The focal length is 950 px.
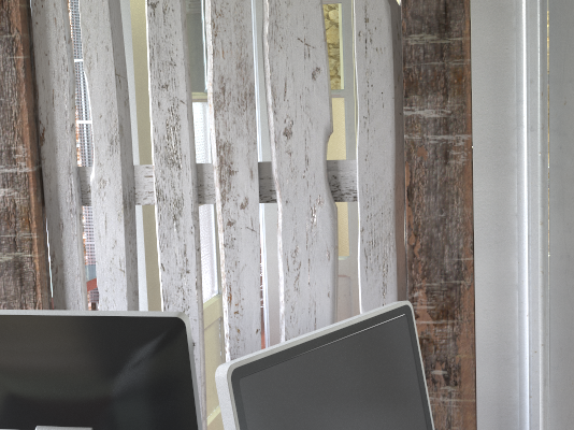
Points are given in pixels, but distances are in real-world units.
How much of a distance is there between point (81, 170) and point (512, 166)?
126cm

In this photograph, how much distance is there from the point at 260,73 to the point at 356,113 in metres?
0.54

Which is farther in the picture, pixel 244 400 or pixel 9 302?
pixel 9 302

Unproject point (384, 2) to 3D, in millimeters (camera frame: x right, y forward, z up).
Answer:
(264, 2582, 575)

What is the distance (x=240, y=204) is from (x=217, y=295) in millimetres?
1518

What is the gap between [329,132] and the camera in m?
2.66

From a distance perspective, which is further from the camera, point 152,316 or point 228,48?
point 228,48

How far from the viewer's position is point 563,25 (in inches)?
97.9

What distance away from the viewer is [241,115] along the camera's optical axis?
8.89ft

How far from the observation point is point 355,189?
2.68 m

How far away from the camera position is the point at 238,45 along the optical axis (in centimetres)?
268

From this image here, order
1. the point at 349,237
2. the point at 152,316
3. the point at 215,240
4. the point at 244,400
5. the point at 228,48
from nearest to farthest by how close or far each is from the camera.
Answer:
the point at 244,400, the point at 152,316, the point at 228,48, the point at 215,240, the point at 349,237

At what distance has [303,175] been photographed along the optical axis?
2690 millimetres

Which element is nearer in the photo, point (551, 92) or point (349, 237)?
point (551, 92)

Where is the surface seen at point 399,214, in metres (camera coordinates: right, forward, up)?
(0.31, 2.65, 0.00)

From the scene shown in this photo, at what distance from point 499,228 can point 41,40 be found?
1430 mm

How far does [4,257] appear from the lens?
288cm

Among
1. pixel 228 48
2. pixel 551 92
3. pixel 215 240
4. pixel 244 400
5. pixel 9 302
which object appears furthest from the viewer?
pixel 215 240

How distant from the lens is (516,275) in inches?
100

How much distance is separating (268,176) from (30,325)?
46.8 inches

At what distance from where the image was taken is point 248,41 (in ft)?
8.78

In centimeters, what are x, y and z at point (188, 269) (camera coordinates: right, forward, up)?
(-29, 280, -16)

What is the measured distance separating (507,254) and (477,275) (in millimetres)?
99
